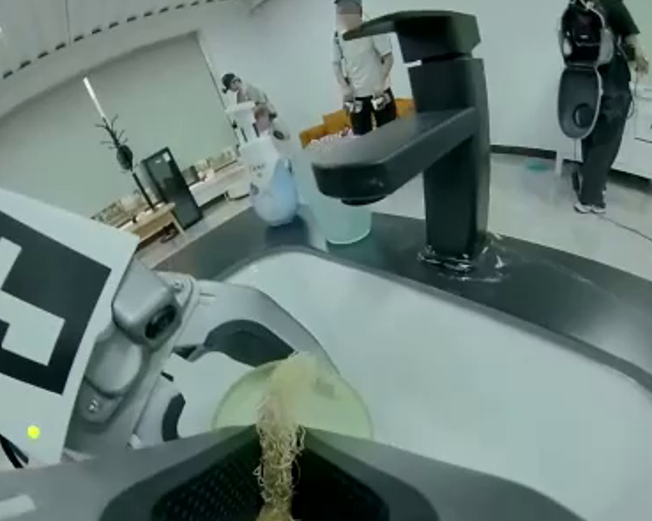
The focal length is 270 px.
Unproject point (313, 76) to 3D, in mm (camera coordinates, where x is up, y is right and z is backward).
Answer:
(2701, -103, -3615)

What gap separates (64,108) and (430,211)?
14.302 feet

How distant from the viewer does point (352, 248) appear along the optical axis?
294 millimetres

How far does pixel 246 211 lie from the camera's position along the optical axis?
49.8 cm

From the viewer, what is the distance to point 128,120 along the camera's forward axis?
9.381ft

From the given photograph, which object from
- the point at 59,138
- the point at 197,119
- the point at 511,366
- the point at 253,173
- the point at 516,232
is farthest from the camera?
the point at 197,119

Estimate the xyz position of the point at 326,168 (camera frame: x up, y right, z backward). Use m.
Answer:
(0.039, 0.001, -0.113)

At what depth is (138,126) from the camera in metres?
2.967

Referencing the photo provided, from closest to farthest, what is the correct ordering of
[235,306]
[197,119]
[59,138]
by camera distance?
1. [235,306]
2. [59,138]
3. [197,119]

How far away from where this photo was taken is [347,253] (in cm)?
28.8

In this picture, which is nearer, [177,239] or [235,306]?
[235,306]

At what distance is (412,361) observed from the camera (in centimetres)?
20.1

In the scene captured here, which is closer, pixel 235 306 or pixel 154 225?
pixel 235 306

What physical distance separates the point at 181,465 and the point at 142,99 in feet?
14.400

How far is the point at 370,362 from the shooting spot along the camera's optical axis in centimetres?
21.1

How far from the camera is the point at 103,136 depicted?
267.4 cm

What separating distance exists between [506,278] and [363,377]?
0.454 feet

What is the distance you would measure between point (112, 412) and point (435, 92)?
0.244 m

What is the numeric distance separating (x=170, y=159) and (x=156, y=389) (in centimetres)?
366.7

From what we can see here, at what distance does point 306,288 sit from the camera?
30.6cm

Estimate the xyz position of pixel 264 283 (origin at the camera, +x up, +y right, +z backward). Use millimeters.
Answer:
(-28, -77, -329)

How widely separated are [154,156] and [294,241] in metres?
3.450

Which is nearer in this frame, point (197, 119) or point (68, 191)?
point (68, 191)
